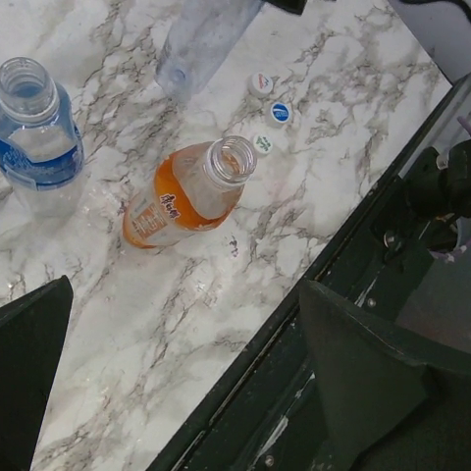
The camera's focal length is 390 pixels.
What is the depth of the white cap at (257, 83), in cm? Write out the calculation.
Actual span: about 3.4 cm
Edges: (248, 79), (271, 90)
Apparent span = sqrt((271 - 248)^2 + (90 - 79)^2) = 25 px
Distance from the camera = focal length * actual span / apparent span = 390 * 3.4 / 25 = 53.0 cm
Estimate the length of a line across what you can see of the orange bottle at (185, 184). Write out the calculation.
Actual span: about 5.8 cm
Edges: (173, 153), (203, 231)
Apparent span = sqrt((203 - 173)^2 + (231 - 153)^2) = 84 px
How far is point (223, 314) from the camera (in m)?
0.44
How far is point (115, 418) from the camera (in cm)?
38.1
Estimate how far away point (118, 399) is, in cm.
38.6
